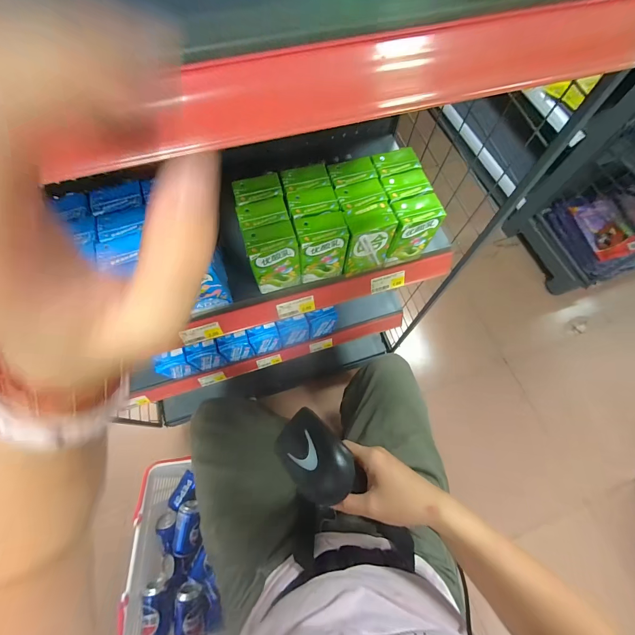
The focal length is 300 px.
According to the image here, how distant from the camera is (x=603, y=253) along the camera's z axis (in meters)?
1.07

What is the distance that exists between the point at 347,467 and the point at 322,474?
0.03 metres

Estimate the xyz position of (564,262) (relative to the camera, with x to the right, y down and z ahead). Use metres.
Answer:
(0.981, -0.218, 1.199)

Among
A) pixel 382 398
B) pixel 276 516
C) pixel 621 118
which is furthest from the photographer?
pixel 621 118

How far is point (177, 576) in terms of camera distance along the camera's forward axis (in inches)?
30.36

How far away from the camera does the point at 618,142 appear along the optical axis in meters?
0.93

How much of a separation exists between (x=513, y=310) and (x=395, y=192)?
125.7 cm

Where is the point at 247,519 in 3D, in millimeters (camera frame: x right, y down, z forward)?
(-112, 325, 486)

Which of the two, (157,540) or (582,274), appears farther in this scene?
(582,274)

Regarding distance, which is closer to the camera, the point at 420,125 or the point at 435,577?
the point at 435,577

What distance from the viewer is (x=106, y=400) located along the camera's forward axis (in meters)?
0.14

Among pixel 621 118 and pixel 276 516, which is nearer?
pixel 276 516

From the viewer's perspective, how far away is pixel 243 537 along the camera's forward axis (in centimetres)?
47.0

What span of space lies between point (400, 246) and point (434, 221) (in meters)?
0.06

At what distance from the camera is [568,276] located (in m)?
1.19

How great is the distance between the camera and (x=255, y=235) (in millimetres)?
386

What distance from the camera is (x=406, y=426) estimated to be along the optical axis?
0.56 meters

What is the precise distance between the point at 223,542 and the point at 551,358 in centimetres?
142.0

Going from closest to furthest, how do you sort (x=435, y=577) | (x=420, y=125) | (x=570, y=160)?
(x=435, y=577) < (x=420, y=125) < (x=570, y=160)

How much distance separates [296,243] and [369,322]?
43.7 cm

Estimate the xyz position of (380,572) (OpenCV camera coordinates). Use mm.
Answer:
(72, 290, 343)

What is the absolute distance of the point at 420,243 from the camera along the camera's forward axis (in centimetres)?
45.0

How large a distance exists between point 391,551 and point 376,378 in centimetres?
31.4
